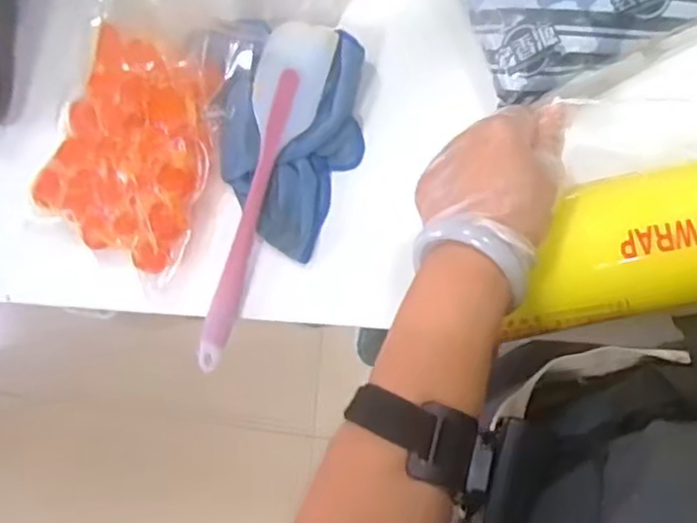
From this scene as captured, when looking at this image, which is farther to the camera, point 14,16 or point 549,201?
point 14,16

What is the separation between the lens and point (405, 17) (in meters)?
0.503

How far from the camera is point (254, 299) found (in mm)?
525

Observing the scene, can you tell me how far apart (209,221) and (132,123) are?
0.093 metres

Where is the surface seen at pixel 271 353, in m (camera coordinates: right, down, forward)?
(-0.242, 0.292, 2.187)

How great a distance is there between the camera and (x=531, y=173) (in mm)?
356

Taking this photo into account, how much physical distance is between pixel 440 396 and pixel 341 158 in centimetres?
23.9

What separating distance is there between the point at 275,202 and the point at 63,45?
0.243 m

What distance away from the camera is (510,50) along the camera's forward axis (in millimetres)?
438

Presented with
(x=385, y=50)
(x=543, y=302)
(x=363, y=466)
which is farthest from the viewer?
(x=385, y=50)

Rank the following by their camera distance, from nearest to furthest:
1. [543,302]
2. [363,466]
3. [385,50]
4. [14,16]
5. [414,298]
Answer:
[363,466], [414,298], [543,302], [385,50], [14,16]

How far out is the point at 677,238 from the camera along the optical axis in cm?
36.0

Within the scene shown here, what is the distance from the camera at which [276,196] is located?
1.666 feet

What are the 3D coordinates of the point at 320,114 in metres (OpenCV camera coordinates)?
(-0.019, -0.107, 0.493)

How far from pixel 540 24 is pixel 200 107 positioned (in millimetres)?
249

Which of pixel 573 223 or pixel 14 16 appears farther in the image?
pixel 14 16

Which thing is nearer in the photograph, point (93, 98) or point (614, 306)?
point (614, 306)

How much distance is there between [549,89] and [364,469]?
0.279 m

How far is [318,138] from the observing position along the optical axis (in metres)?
0.499

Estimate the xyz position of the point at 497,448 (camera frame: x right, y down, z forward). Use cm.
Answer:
(7.6, 9.5, 33.5)

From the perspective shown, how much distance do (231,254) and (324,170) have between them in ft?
0.316

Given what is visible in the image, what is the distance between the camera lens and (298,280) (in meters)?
0.511

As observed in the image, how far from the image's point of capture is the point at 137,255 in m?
0.519
